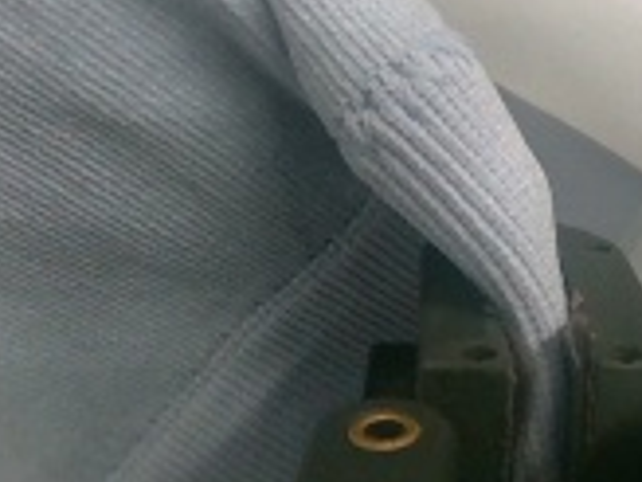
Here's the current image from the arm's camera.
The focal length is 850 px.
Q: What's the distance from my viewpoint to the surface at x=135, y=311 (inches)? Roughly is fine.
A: It's roughly 5 in from the lens.
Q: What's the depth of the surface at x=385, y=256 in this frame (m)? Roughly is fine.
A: It's about 0.12 m away.
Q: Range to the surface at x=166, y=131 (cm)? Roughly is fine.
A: 12 cm or so.
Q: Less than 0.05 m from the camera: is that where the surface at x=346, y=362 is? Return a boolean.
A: false
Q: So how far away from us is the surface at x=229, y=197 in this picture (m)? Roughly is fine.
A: The surface at x=229, y=197 sits about 0.12 m away.
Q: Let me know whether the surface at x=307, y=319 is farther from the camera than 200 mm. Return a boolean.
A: false
